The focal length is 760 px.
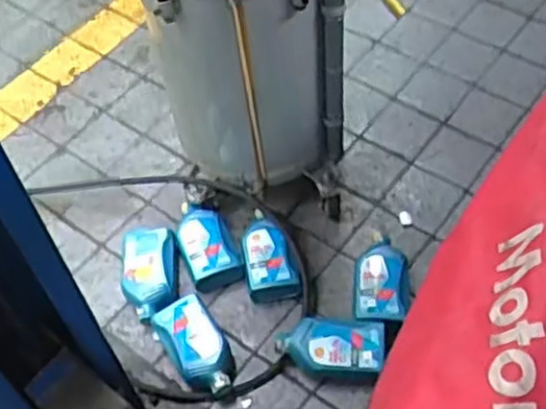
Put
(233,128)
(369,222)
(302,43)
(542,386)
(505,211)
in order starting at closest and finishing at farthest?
(542,386) < (505,211) < (302,43) < (233,128) < (369,222)

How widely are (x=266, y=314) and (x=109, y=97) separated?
638 mm

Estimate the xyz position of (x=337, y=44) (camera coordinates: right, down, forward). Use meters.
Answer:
(0.109, -0.268, 1.285)

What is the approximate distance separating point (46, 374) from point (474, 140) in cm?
95.1

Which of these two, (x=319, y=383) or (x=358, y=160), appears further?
(x=358, y=160)

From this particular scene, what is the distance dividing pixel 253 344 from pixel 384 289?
28.3cm

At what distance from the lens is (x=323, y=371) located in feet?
4.73

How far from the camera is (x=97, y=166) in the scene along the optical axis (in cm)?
169.1

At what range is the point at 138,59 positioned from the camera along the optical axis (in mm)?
1785

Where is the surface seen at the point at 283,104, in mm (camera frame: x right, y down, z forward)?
(18, -175, 1340)

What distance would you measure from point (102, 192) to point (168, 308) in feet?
1.11

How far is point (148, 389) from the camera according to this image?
1500 millimetres

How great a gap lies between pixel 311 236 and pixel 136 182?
1.352 feet

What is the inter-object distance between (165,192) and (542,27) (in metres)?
0.86

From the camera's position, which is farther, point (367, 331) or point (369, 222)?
point (369, 222)

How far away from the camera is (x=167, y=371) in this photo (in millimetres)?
1491

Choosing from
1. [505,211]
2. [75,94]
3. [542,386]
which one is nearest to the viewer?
[542,386]

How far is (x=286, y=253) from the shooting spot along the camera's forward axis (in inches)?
59.83

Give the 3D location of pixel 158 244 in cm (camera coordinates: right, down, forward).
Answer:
(-23.4, 8.2, 155.6)

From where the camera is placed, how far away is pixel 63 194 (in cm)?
166.5

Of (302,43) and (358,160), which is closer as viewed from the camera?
(302,43)

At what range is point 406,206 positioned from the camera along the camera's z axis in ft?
5.18

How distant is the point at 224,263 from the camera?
1528 millimetres
